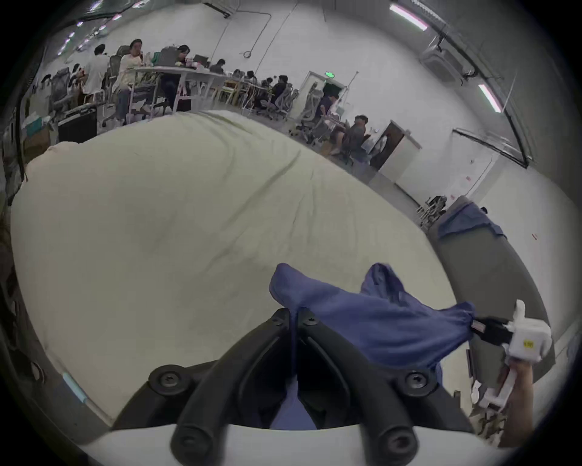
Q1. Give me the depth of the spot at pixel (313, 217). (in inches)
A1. 20.7 in from the camera.

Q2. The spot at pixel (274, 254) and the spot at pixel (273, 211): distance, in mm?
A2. Somewhere around 144 mm.

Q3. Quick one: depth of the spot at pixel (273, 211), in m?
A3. Roughly 0.458 m from the viewpoint.

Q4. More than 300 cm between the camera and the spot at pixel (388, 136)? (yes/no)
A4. Yes.

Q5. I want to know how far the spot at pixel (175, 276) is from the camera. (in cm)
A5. I'd estimate 23.4 cm.

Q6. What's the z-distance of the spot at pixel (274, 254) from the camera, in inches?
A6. I'd say 14.2 in.

